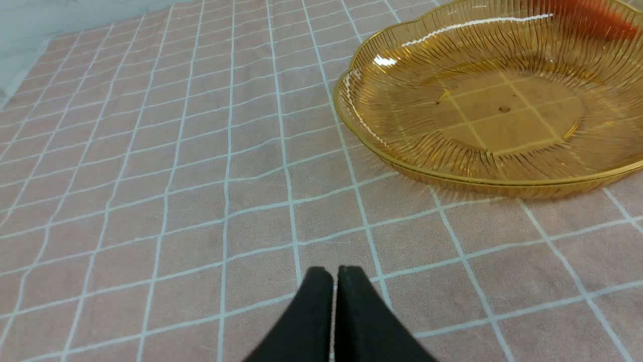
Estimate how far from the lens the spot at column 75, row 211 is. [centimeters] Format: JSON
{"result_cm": 36.8}
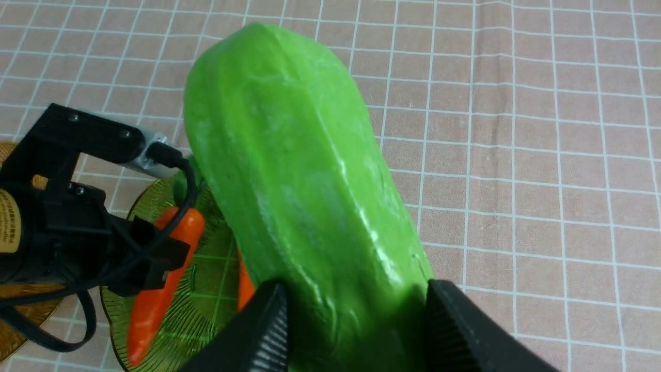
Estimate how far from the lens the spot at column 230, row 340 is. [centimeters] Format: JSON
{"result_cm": 8.7}
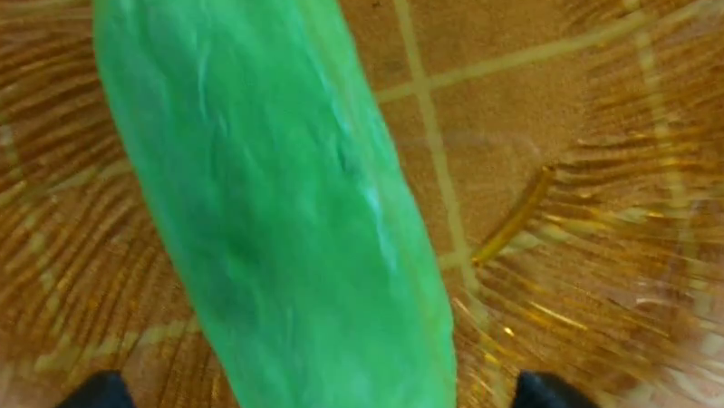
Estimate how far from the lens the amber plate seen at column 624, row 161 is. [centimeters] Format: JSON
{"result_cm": 18.8}
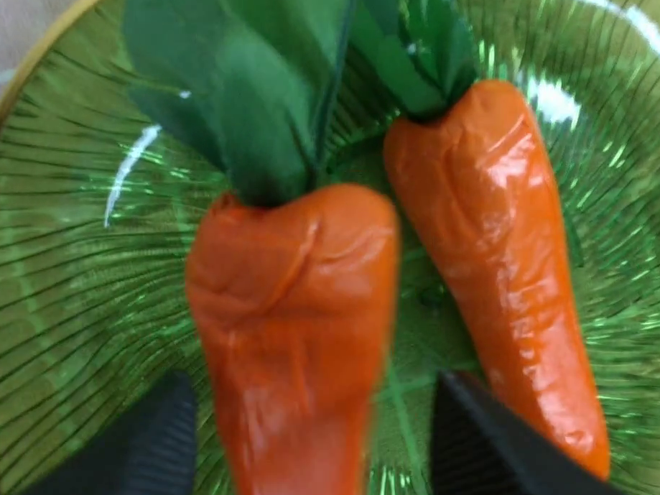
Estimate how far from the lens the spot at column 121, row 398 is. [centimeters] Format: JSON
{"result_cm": 17.9}
